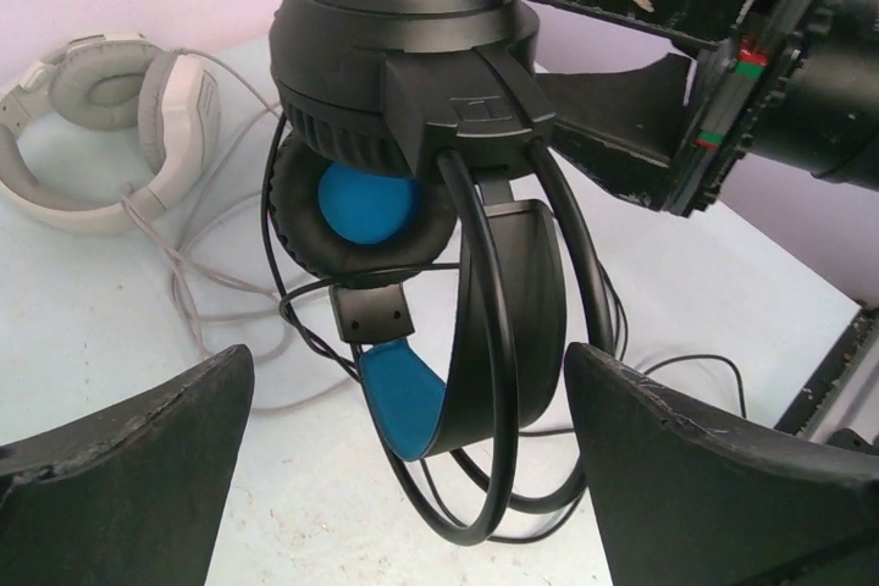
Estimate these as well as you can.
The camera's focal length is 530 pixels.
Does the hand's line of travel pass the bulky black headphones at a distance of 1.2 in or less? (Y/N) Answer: N
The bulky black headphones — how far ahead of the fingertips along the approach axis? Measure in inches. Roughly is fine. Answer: That'd be 2 in.
